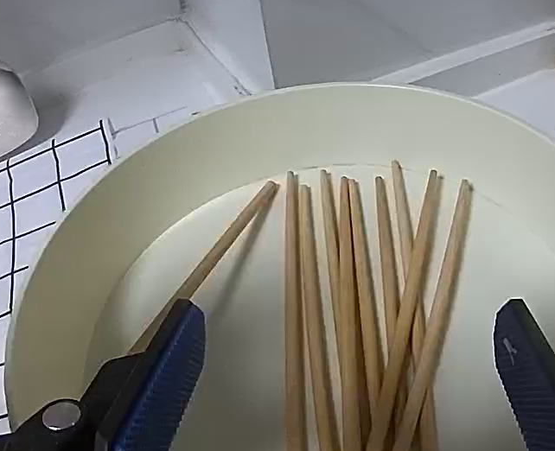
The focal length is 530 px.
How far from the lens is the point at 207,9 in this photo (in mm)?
458

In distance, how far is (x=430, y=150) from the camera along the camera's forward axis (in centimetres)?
31.5

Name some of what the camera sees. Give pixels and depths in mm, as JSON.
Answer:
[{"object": "round cream basin", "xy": [54, 254], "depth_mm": 261}]

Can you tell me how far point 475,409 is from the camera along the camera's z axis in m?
0.219

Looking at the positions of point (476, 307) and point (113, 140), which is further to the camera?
point (113, 140)

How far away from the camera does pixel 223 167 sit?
335 millimetres

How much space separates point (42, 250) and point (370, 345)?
0.170 metres

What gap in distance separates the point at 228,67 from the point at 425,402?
0.327 meters

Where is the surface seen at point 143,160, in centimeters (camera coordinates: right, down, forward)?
(-8.0, -3.7, 30.5)

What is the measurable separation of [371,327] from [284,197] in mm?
111

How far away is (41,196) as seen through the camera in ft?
1.353

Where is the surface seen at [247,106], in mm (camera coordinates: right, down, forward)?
(-19, -72, 319)

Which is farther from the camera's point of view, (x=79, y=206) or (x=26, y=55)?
(x=26, y=55)

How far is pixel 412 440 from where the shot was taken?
0.696 feet

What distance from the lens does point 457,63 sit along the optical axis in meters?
0.391

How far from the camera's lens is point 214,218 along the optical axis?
0.333 metres

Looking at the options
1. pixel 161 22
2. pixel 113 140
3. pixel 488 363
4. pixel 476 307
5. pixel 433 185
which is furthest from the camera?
pixel 161 22

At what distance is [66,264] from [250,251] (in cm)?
10.6
